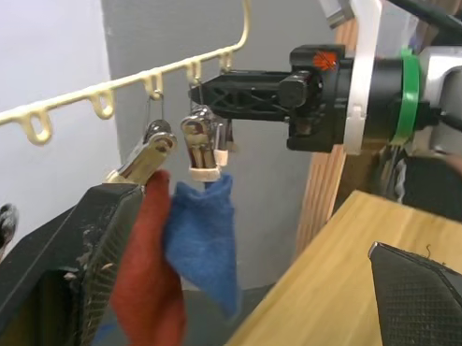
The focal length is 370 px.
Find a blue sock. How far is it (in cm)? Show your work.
Position in the image: (200, 247)
Opposite edges: (165, 250), (234, 245)
Size in the image = sqrt((234 - 165)**2 + (250 - 245)**2) = 69 px
Physical size ~ 5.0 cm
Depth = focal length * physical size / size in the image = 370 * 5.0 / 69 = 26.8 cm
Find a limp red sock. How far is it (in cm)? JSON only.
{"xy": [150, 308], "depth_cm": 25.4}
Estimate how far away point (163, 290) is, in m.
0.259
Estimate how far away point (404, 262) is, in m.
0.091
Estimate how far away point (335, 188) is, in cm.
52.1
